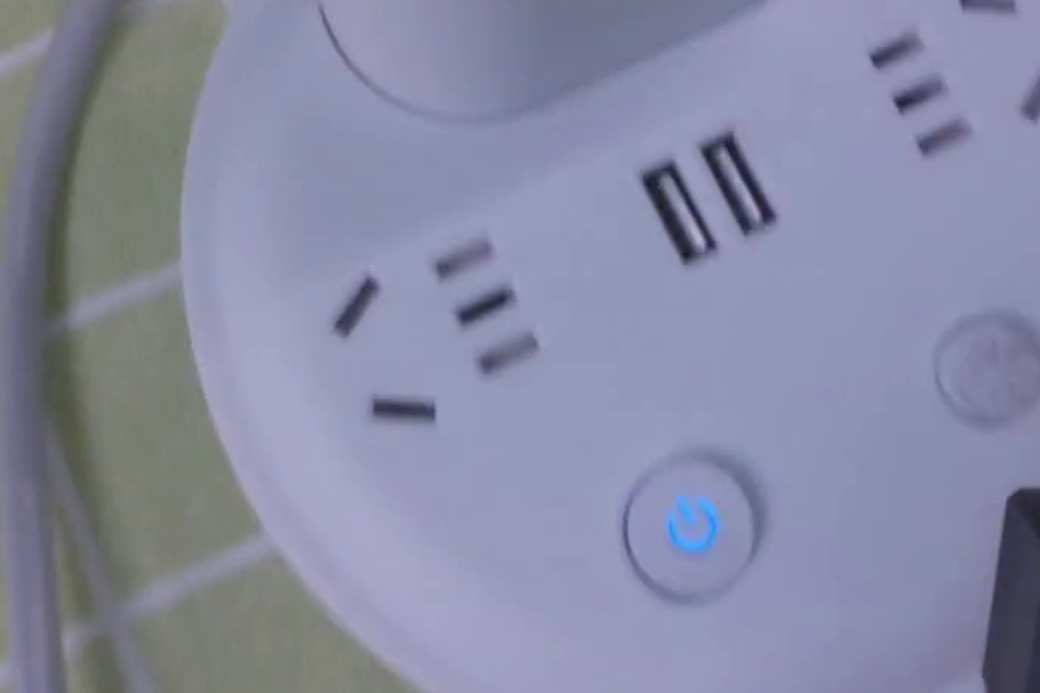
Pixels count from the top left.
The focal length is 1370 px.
I need the width of the power button located at (692,514).
=> approximately 0.015 metres
From the camera, how far is the power button located at (692,514)?
=> approximately 0.160 metres
